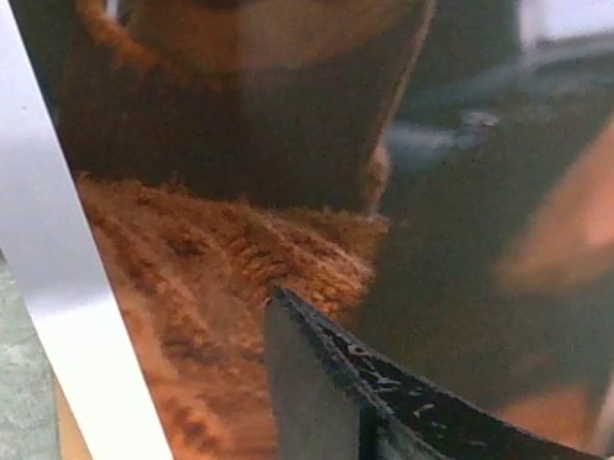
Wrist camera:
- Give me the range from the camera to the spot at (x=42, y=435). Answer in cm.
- 16.6 centimetres
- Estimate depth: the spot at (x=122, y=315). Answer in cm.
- 15.2 centimetres
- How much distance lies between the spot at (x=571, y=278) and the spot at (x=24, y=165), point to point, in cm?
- 12.5 centimetres
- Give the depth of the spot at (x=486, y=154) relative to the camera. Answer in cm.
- 16.2 centimetres
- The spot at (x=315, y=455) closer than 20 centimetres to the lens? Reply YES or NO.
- YES
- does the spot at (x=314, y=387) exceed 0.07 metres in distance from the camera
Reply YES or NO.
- YES
